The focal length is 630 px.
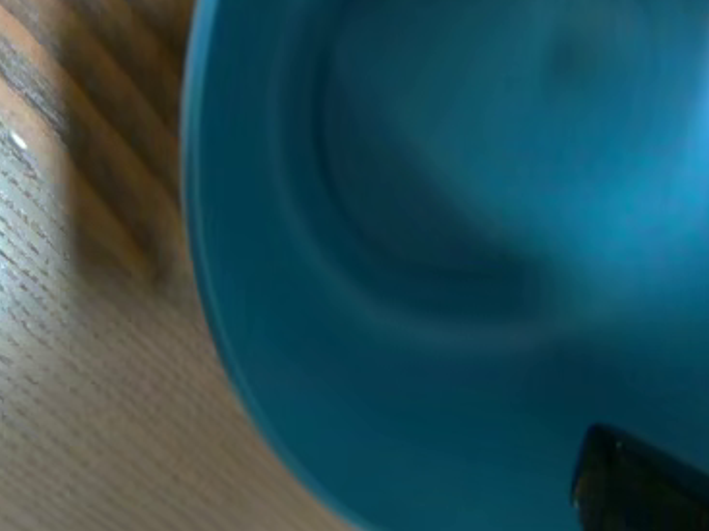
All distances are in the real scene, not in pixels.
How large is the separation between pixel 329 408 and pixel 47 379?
7.3cm

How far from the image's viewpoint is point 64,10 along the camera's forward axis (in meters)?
0.120

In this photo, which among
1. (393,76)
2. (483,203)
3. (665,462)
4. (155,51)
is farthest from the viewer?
(483,203)

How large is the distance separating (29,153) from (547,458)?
0.135 meters

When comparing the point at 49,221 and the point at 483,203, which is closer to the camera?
the point at 49,221

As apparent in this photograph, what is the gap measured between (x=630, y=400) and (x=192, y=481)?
0.381 feet

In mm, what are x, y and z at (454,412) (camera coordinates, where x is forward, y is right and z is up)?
(155, 23, -35)

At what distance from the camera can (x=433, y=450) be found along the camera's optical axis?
0.142m

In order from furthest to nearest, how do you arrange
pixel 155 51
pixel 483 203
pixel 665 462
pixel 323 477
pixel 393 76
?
1. pixel 483 203
2. pixel 393 76
3. pixel 155 51
4. pixel 323 477
5. pixel 665 462

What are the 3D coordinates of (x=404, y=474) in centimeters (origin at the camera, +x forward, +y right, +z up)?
(13.1, 0.9, -4.2)

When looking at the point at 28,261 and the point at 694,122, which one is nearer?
the point at 28,261

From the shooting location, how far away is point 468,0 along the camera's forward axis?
152 millimetres

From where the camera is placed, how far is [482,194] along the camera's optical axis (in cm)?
17.2

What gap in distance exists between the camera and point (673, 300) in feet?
0.588

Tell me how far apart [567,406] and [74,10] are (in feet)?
0.484

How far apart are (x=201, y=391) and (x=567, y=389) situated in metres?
0.094

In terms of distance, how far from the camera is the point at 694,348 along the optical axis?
0.565 ft

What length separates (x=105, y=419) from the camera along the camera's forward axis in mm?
156

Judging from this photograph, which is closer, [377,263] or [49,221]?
[49,221]

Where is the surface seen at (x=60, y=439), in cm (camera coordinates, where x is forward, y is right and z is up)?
(15.3, -7.5, -4.5)

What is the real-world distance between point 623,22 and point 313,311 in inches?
4.28

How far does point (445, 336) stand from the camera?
172mm

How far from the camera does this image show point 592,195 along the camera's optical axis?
0.183 meters
